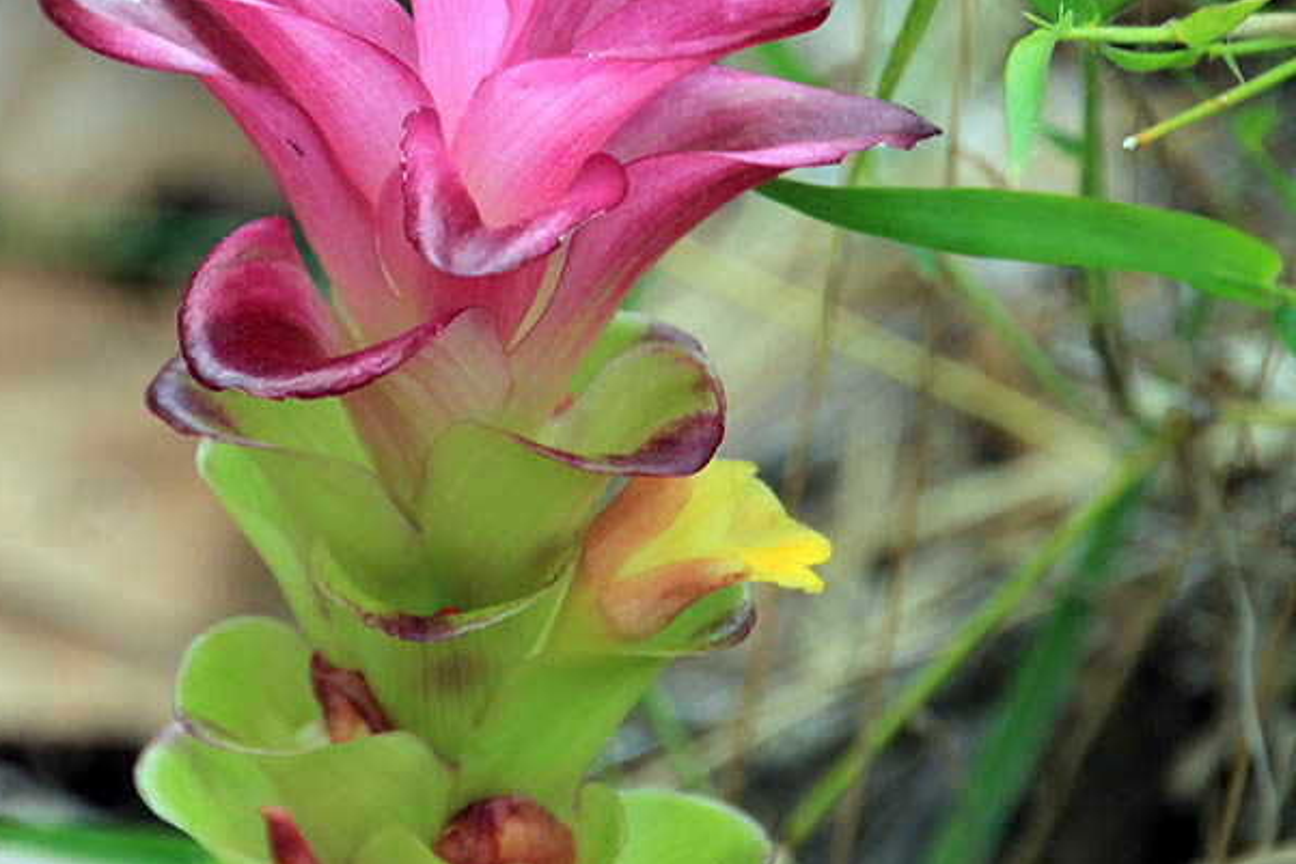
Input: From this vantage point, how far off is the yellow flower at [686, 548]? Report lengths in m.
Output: about 0.374m
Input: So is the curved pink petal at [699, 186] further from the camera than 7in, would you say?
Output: yep
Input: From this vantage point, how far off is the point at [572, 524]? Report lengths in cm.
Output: about 37.1cm
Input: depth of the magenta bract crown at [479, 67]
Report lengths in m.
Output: about 0.362m
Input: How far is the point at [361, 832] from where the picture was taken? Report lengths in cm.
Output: about 37.4cm
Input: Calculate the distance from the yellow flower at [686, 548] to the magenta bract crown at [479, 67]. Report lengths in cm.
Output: about 5.3cm
